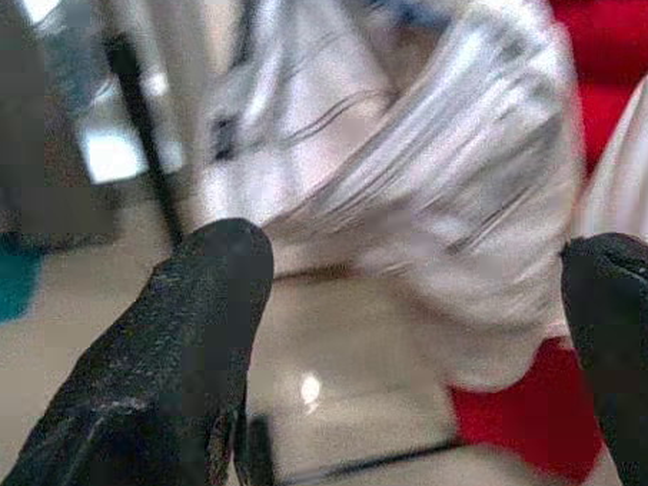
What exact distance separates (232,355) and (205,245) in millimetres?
17

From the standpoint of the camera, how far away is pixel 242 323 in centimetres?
9.0

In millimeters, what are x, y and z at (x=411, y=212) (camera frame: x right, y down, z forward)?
(57, -20, 375)

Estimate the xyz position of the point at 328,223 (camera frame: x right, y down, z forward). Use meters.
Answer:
(0.003, -0.013, 0.383)

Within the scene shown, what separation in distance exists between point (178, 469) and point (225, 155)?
0.39 m

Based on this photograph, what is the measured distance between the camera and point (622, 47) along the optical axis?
40.6cm

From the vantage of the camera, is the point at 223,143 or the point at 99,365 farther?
the point at 223,143

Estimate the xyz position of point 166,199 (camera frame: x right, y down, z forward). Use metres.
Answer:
(-0.126, -0.036, 0.480)

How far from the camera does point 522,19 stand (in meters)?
0.32

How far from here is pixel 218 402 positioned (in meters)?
0.08

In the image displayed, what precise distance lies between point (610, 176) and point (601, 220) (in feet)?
0.10

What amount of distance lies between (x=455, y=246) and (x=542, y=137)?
0.10 metres

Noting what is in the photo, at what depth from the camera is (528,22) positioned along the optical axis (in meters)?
0.32

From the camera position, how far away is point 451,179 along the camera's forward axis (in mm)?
354

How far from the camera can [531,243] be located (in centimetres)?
39.8

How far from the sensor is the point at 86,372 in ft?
0.22

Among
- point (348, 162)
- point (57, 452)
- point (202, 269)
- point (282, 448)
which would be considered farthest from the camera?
point (282, 448)

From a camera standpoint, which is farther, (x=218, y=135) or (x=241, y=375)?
(x=218, y=135)

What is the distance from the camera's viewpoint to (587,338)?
0.09 metres

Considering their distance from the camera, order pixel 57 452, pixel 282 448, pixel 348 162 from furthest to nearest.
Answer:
1. pixel 282 448
2. pixel 348 162
3. pixel 57 452

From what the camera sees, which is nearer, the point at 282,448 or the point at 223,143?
the point at 223,143

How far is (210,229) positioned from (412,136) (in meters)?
0.25

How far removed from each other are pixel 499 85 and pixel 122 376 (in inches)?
12.11
